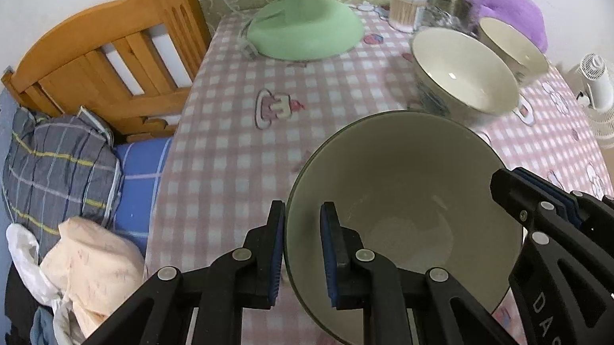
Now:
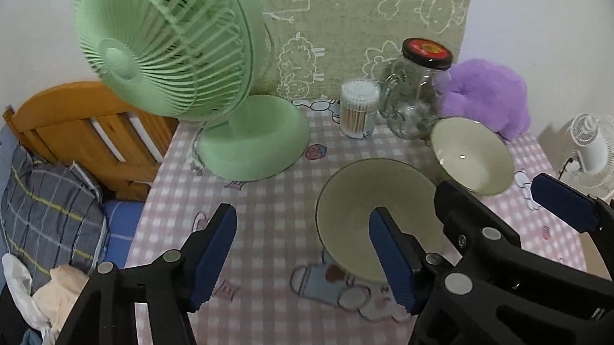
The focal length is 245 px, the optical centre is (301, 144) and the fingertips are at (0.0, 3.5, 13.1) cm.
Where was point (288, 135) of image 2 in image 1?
[345, 22]
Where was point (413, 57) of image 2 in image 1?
out of view
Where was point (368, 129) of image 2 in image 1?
[417, 24]
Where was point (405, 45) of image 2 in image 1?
out of view
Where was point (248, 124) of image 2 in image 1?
[305, 11]
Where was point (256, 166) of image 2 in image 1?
[318, 47]
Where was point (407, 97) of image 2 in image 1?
[445, 4]
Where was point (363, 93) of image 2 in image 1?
out of view
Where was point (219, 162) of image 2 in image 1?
[276, 46]
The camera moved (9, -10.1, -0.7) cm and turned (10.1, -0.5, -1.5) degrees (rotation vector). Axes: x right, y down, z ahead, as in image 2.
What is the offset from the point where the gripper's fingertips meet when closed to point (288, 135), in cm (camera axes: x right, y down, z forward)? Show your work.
In image 1: (345, 22)
Lens distortion: too large to triangulate
Depth ≈ 34.6 cm
Right of the camera = (x - centre x) × depth / focal length = (288 - 301) × 34.6 / 245 = -1.8 cm
Down from the camera = (y - centre y) × depth / focal length = (135 - 144) × 34.6 / 245 = -1.3 cm
From the fingertips = (right, down, depth) - fingertips = (-1.8, -1.3, 34.6) - (0.0, 3.5, 13.1) = (-1.8, -4.8, 21.5) cm
Is that point where the fingertips would close? no
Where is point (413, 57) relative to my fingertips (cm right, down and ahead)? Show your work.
In image 1: out of view, so can't triangulate
Depth ≈ 26.5 cm
Right of the camera ≈ 13.9 cm
Down from the camera ≈ -10.8 cm
From the fingertips = (right, down, depth) - fingertips = (13.9, -10.8, 26.5) - (0.0, 3.5, 13.1) = (13.9, -14.3, 13.4) cm
Is that point where the fingertips would close? no
